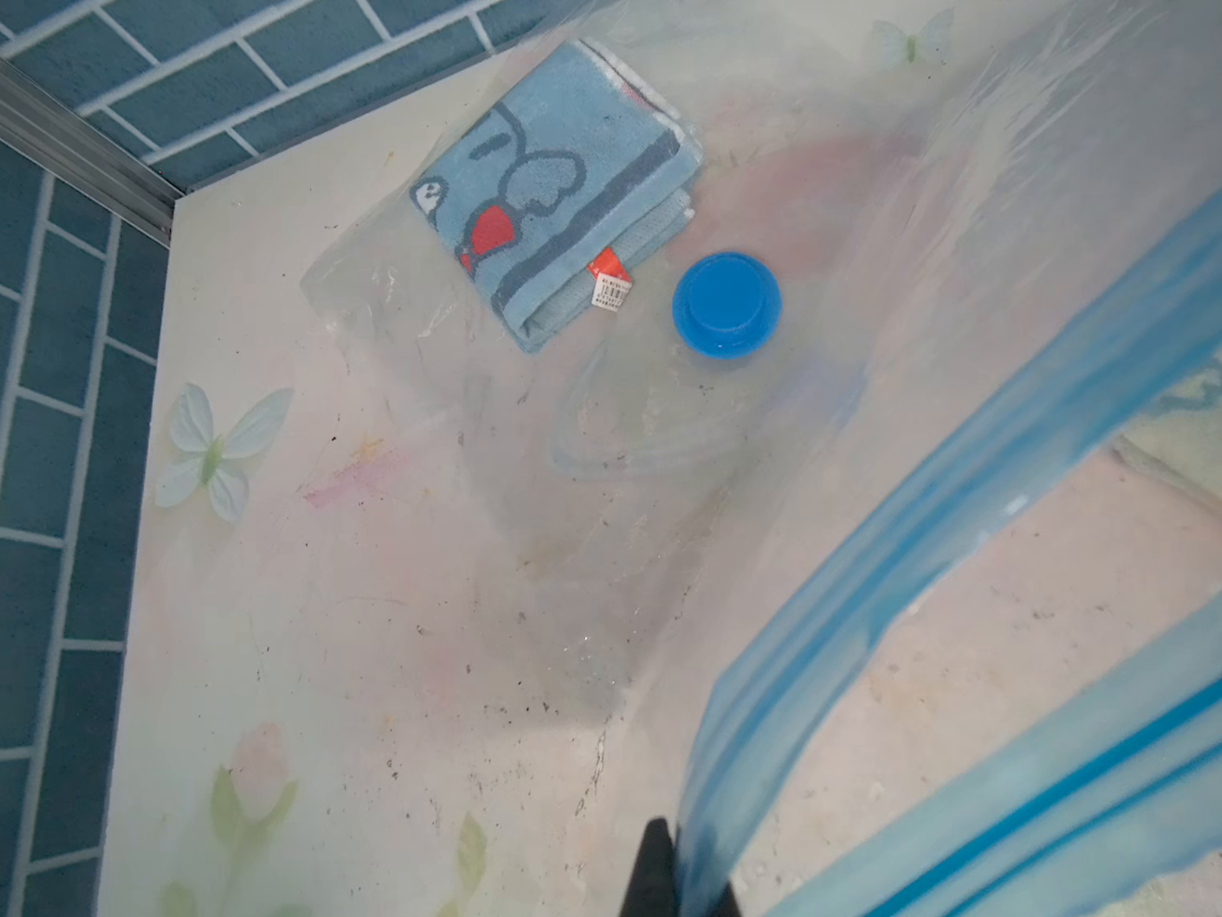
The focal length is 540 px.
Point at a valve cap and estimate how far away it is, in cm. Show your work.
Pixel: (727, 304)
Opposite edges: (679, 282), (775, 330)
Apparent size = √((775 - 679)² + (330 - 282)²) = 107 px
Real size ≈ 5.2 cm
Depth = focal length × real size / apparent size = 540 × 5.2 / 107 = 26.2 cm
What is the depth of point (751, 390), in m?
0.266
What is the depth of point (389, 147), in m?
0.375
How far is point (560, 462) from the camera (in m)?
0.284
